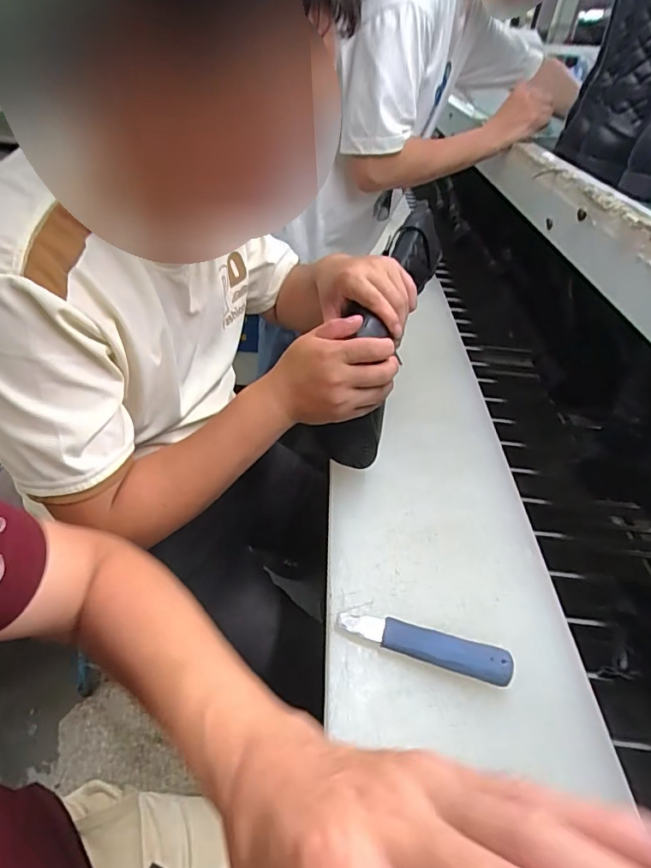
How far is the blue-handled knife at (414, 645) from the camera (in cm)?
47.0
